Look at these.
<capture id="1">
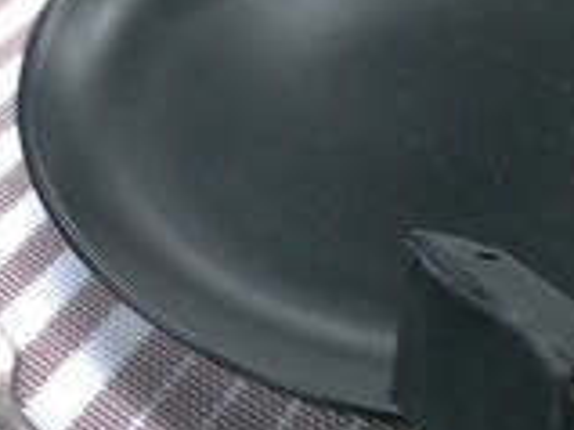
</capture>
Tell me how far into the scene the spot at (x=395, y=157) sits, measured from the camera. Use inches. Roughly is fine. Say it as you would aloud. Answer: eight inches
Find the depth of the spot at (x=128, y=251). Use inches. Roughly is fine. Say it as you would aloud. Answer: seven inches
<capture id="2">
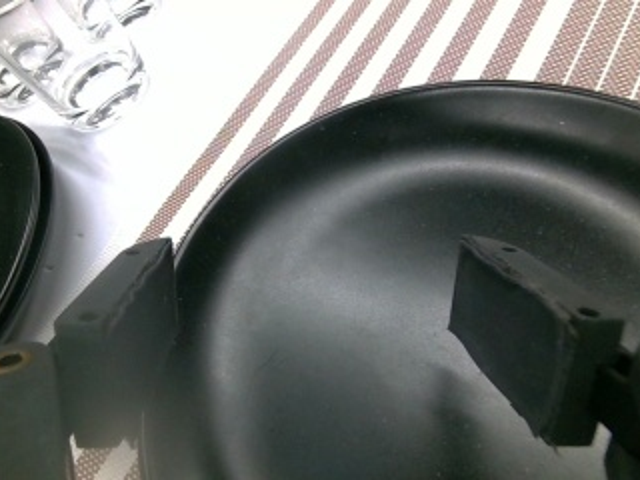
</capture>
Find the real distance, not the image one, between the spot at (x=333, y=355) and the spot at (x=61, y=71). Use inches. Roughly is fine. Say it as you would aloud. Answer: ten inches
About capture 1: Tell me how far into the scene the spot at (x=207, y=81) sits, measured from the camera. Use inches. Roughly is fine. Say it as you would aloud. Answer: nine inches
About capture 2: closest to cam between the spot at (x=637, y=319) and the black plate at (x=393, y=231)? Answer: the spot at (x=637, y=319)
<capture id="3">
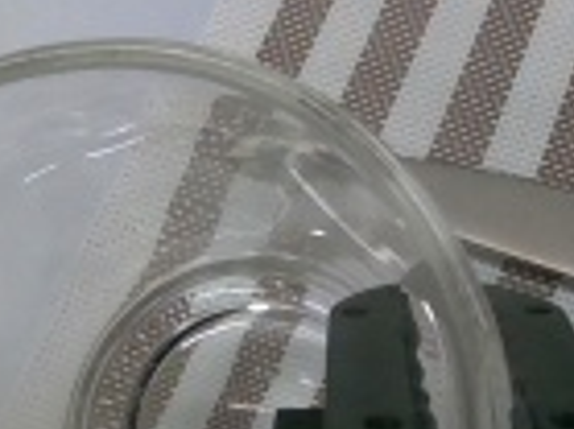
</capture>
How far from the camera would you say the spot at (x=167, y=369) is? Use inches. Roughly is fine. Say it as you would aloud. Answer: seven inches
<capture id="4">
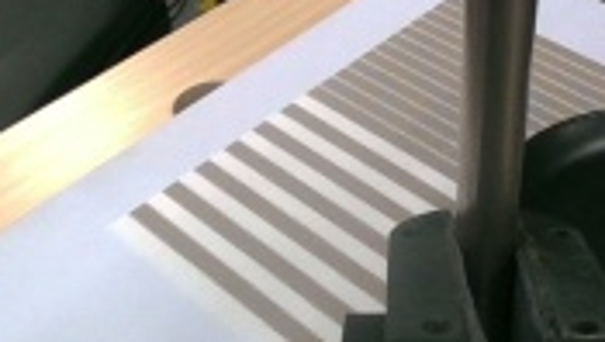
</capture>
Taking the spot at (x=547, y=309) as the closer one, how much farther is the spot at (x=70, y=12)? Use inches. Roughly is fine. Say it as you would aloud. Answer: thirty-eight inches
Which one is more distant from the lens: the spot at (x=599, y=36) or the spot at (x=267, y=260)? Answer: the spot at (x=599, y=36)
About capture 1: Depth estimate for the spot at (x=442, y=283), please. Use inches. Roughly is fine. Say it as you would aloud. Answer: four inches
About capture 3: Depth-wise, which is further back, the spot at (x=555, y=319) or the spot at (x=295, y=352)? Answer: the spot at (x=295, y=352)
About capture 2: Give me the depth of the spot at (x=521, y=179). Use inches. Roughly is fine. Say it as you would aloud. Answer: seven inches
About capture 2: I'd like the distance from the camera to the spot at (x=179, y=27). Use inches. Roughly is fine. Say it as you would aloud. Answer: eleven inches
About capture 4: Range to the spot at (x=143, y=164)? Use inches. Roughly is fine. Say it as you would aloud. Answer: eighteen inches
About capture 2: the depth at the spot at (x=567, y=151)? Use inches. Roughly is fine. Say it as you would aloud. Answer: seven inches
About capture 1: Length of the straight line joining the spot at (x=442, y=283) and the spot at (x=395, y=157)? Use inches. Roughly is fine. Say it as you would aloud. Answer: four inches
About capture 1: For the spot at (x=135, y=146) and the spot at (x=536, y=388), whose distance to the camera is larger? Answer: the spot at (x=135, y=146)
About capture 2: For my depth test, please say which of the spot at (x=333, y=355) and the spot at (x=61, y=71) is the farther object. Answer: the spot at (x=61, y=71)
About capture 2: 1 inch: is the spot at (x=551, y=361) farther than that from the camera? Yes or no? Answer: yes
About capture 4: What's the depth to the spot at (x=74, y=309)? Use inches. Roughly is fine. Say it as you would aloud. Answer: fifteen inches
